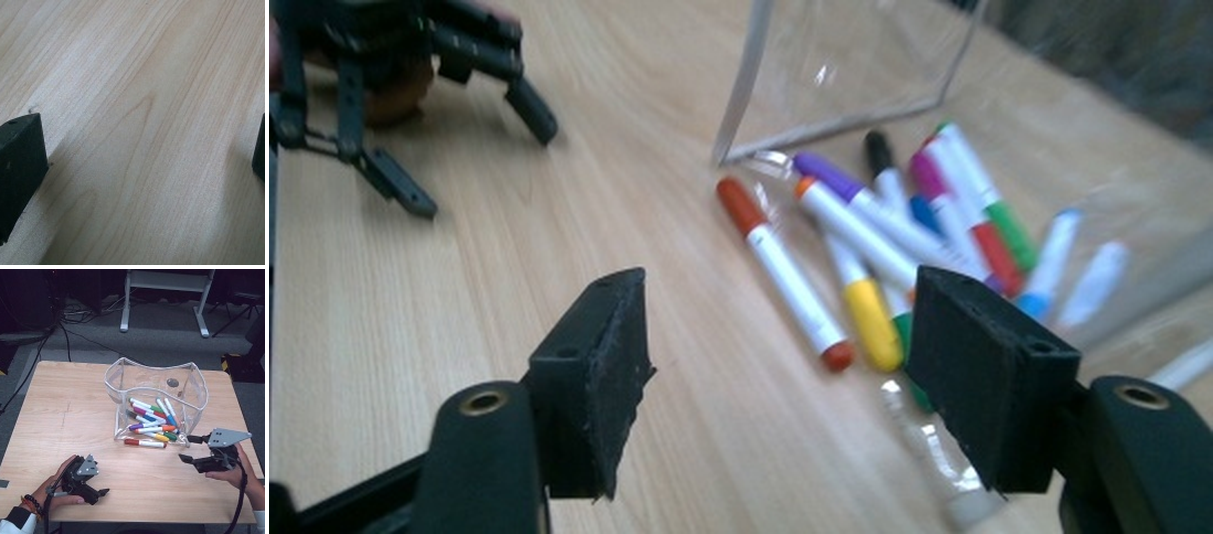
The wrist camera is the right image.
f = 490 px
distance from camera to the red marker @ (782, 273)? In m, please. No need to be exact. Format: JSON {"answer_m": 0.25}
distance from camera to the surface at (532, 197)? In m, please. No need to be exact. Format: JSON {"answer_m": 0.29}
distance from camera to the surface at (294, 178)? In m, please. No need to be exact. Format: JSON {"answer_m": 0.29}
